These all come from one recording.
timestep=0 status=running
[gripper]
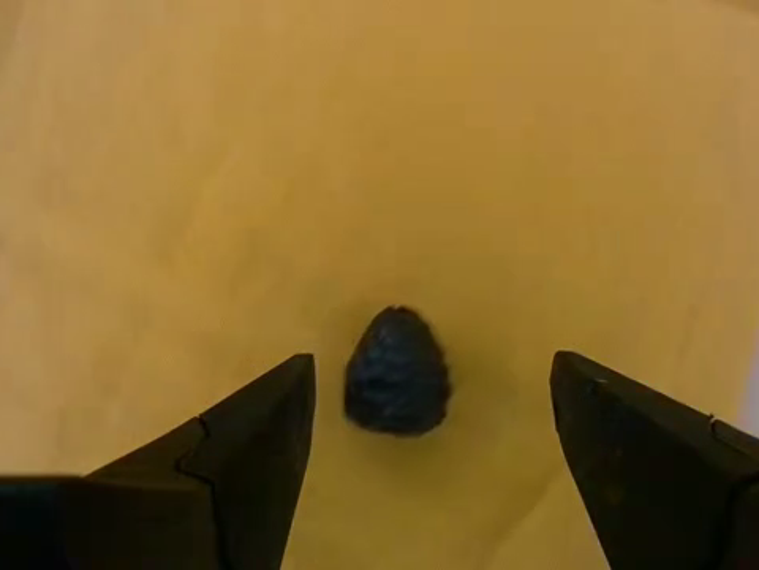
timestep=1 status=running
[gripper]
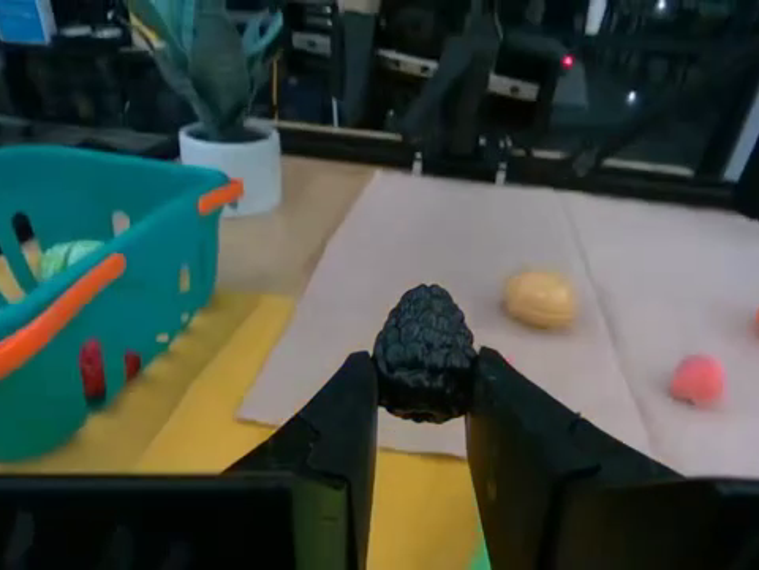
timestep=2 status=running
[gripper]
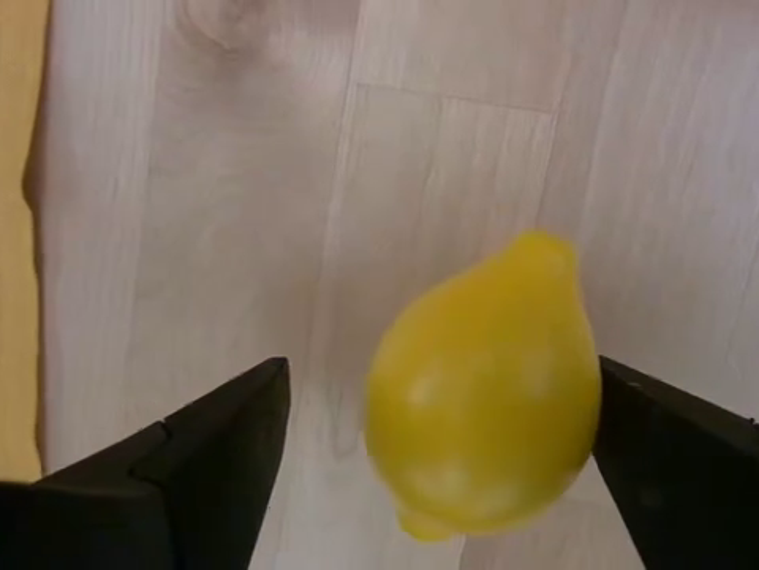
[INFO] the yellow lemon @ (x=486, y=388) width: 4.5 cm.
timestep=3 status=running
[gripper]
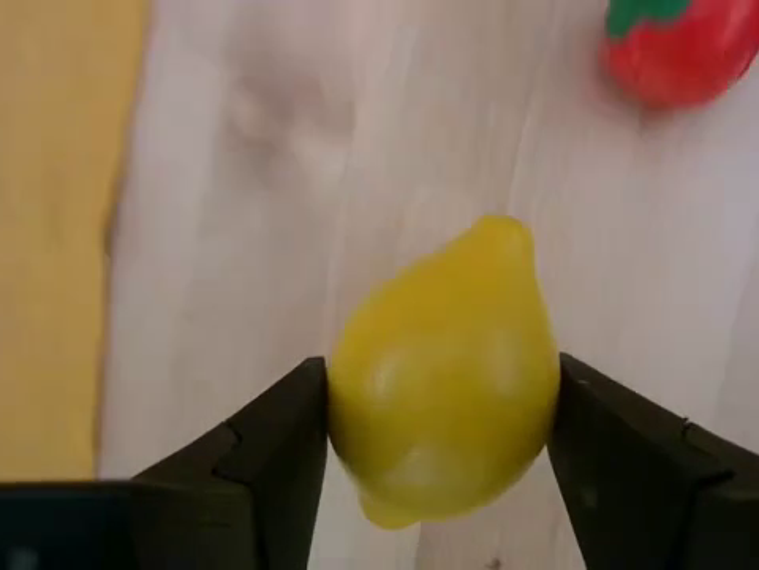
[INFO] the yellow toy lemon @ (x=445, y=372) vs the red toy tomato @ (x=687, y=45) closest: The yellow toy lemon.
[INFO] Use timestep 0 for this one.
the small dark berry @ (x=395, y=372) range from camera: 10.8 cm.
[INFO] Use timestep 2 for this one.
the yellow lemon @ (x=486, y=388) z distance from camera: 9.0 cm.
